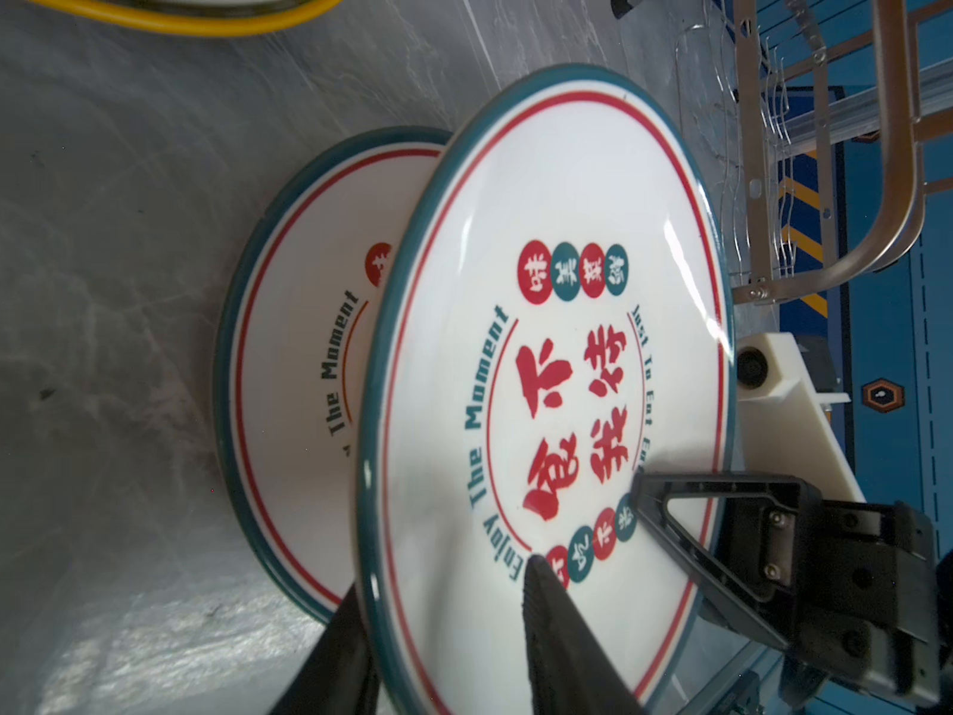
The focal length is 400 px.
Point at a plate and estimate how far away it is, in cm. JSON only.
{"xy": [299, 314], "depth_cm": 14.9}
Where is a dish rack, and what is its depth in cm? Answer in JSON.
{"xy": [752, 85], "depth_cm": 26.3}
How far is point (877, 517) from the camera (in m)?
0.163
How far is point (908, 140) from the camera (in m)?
0.209
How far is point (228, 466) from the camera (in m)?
0.127
